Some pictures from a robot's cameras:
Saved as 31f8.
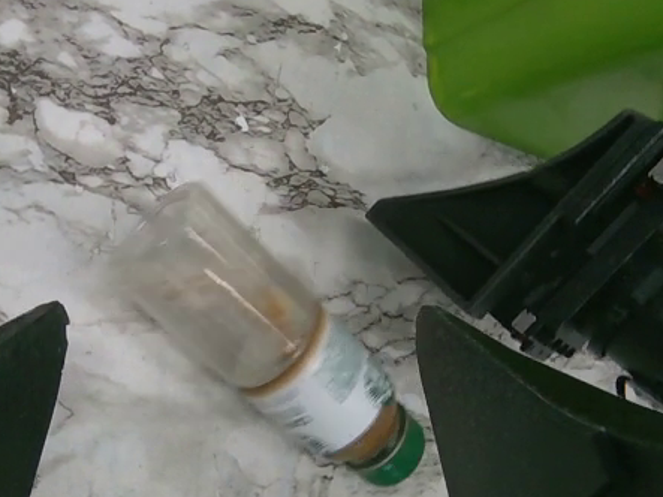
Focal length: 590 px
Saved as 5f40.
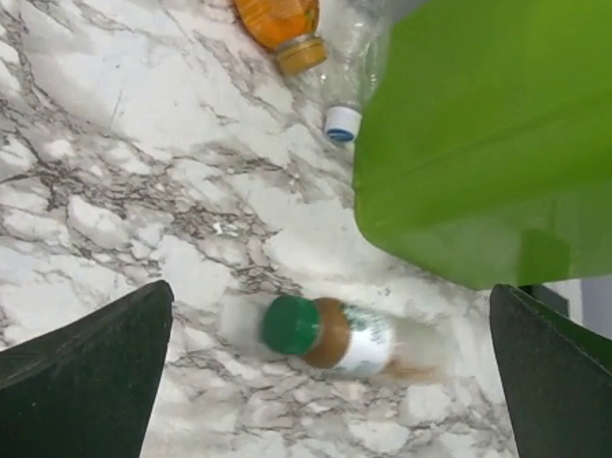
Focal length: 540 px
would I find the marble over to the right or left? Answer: Left.
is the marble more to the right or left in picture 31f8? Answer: Left.
